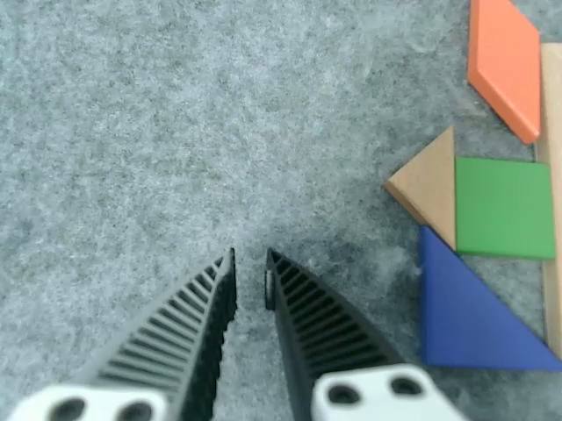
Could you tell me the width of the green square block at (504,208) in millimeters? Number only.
34
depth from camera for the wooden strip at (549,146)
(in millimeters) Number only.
151
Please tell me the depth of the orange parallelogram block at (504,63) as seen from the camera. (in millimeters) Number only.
156
